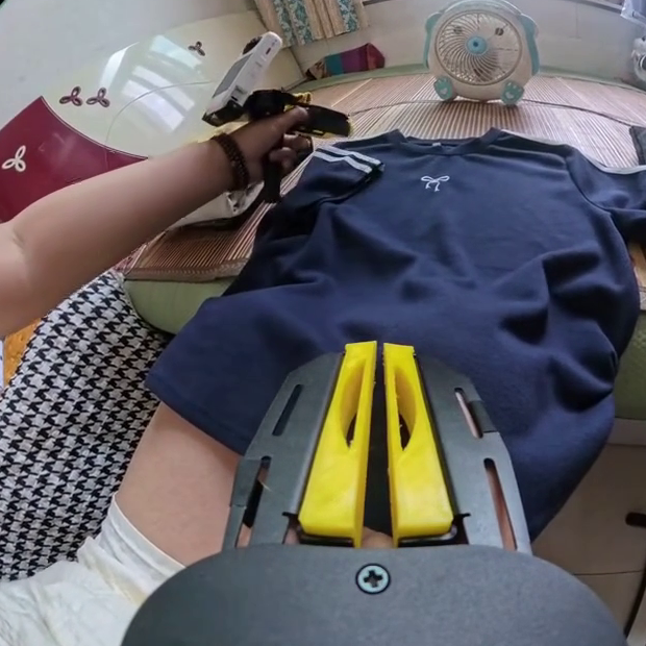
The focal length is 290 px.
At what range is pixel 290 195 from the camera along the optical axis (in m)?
0.478

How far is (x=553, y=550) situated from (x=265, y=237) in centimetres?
88.9

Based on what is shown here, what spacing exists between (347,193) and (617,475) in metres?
0.898

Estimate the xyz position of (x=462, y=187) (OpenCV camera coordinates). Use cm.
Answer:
(20.1, -21.4, 38.6)

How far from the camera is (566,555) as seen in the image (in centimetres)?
36.1

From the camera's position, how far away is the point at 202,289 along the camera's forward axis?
511 millimetres

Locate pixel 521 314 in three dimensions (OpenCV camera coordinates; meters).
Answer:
(0.163, -0.011, 0.205)

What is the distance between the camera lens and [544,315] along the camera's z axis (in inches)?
8.06

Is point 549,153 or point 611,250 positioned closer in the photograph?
point 611,250

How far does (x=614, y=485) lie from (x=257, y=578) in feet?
2.838

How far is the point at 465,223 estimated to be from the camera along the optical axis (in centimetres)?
34.1

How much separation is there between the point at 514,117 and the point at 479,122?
0.106 meters

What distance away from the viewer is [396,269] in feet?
1.083

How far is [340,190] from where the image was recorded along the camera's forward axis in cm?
46.7

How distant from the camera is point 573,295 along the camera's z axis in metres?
0.210

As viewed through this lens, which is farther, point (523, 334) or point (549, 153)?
point (549, 153)

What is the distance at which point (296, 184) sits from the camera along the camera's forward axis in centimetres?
50.9

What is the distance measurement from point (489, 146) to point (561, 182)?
170 mm

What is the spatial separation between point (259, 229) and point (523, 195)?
1.308 ft

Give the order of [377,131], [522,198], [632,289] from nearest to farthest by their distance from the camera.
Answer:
1. [632,289]
2. [522,198]
3. [377,131]

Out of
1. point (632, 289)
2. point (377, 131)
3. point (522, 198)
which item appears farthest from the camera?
point (377, 131)

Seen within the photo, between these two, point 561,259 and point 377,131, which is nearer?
point 561,259

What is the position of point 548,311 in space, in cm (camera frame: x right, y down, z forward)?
(20.4, -1.7, 21.4)
